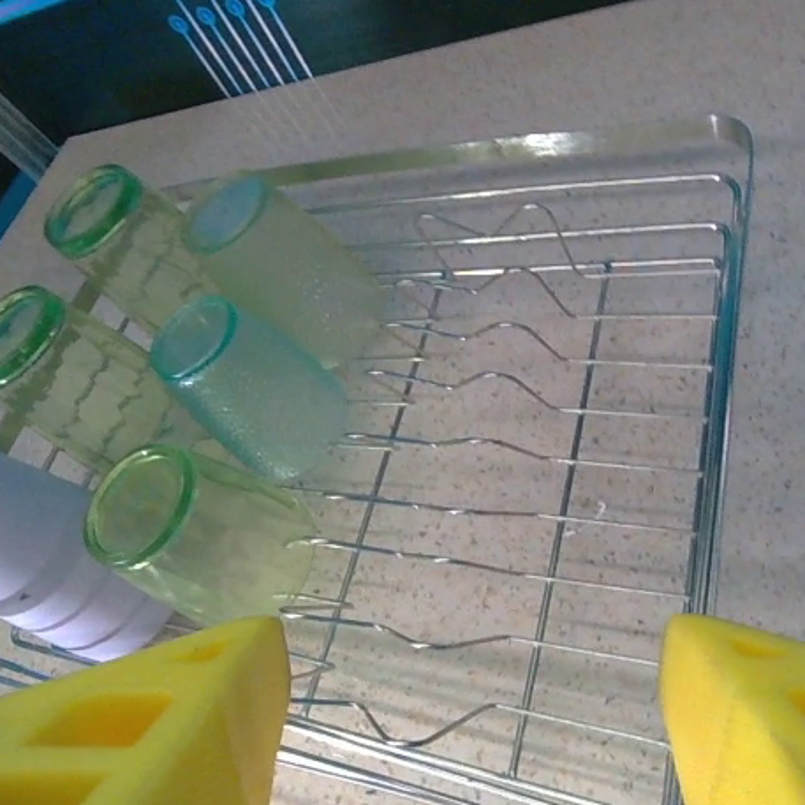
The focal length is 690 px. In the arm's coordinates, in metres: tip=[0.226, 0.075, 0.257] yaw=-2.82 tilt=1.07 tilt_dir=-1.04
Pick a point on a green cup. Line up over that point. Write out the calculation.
Green cup: at (194, 527)
Going straight down, the gripper lands at: (679, 777)
Offset right in the image ≈ -0.188 m
Offset up in the image ≈ 0.098 m
Image right, in the arm's axes = (cos(yaw), sin(yaw)) = (cos(-2.82), sin(-2.82)) = (-0.949, -0.316)
Image up, in the arm's axes = (-sin(yaw), cos(yaw)) = (0.316, -0.949)
Move = offset right × image right + offset up × image up = -0.188 × (-0.949, -0.316) + 0.098 × (0.316, -0.949) = (0.209, -0.034) m
New position = tip + move = (0.226, 0.075) + (0.209, -0.034) = (0.435, 0.041) m
Distance to move = √(0.209² + (-0.034)²) = 0.212 m
Lined up to begin with (within 0.02 m)? 0.212 ≥ 0.02, so no
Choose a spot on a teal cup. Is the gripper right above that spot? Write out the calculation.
Teal cup: at (247, 390)
Going straight down, the gripper lands at: (679, 777)
Offset right in the image ≈ -0.179 m
Offset up in the image ≈ 0.175 m
Image right, in the arm's axes = (cos(yaw), sin(yaw)) = (cos(-2.82), sin(-2.82)) = (-0.949, -0.316)
Image up, in the arm's axes = (-sin(yaw), cos(yaw)) = (0.316, -0.949)
Move = offset right × image right + offset up × image up = -0.179 × (-0.949, -0.316) + 0.175 × (0.316, -0.949) = (0.225, -0.110) m
New position = tip + move = (0.226, 0.075) + (0.225, -0.110) = (0.451, -0.035) m
Distance to move = √(0.225² + (-0.110)²) = 0.250 m
Lined up (within 0.02 m)? 0.250 ≥ 0.02, so no
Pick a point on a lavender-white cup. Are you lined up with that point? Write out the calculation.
Lavender-white cup: at (13, 555)
Going straight down, the gripper lands at: (679, 777)
Offset right in the image ≈ -0.274 m
Offset up in the image ≈ 0.089 m
Image right, in the arm's axes = (cos(yaw), sin(yaw)) = (cos(-2.82), sin(-2.82)) = (-0.949, -0.316)
Image up, in the arm's axes = (-sin(yaw), cos(yaw)) = (0.316, -0.949)
Move = offset right × image right + offset up × image up = -0.274 × (-0.949, -0.316) + 0.089 × (0.316, -0.949) = (0.288, 0.002) m
New position = tip + move = (0.226, 0.075) + (0.288, 0.002) = (0.514, 0.077) m
Distance to move = √(0.288² + 0.002²) = 0.288 m
Lined up (within 0.02 m)? 0.288 ≥ 0.02, so no
